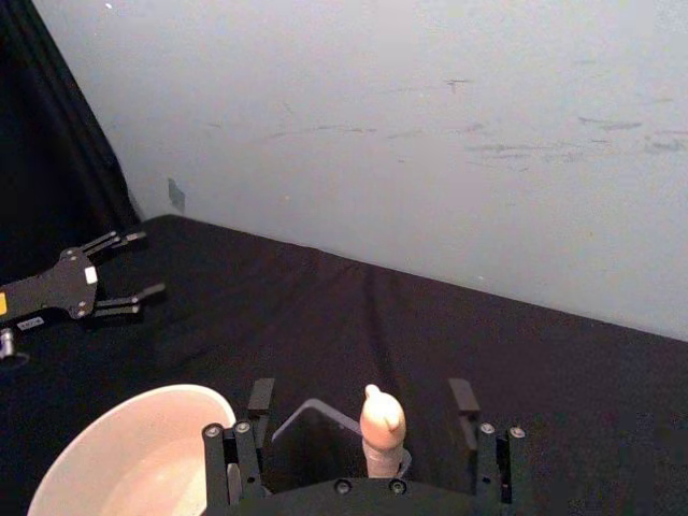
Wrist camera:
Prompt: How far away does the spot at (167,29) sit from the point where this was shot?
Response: Approximately 58.1 centimetres.

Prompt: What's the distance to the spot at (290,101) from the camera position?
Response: Approximately 50.4 centimetres.

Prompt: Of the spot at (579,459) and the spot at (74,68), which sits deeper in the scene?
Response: The spot at (74,68).

